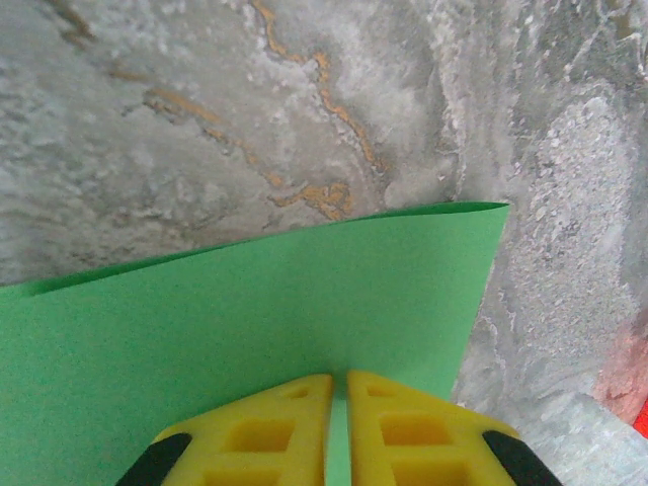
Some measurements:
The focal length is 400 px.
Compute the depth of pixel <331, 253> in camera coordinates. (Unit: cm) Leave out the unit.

7.2

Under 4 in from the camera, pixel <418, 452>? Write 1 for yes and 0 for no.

1

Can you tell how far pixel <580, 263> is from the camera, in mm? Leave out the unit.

129

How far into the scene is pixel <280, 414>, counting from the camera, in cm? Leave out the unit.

7.0

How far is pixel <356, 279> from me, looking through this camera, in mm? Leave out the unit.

78

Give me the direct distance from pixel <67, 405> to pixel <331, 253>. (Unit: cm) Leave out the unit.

4.9

